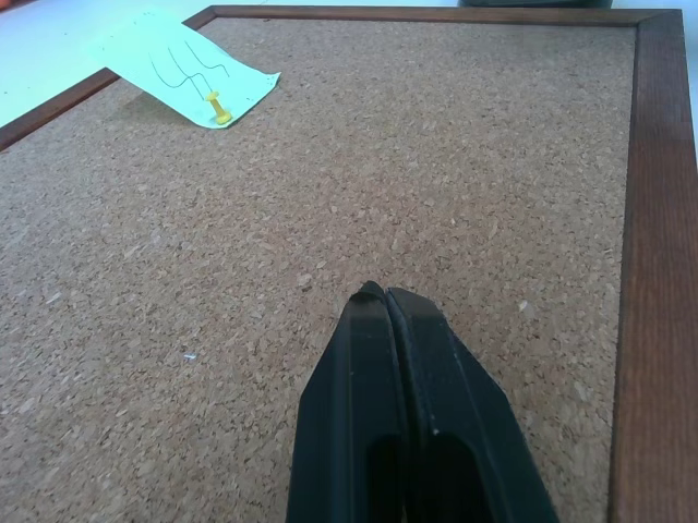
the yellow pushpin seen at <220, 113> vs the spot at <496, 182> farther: The yellow pushpin seen at <220, 113>
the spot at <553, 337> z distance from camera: 4 in
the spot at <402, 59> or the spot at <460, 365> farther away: The spot at <402, 59>
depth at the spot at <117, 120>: 8 in
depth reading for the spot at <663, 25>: 8 in
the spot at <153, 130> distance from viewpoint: 8 in
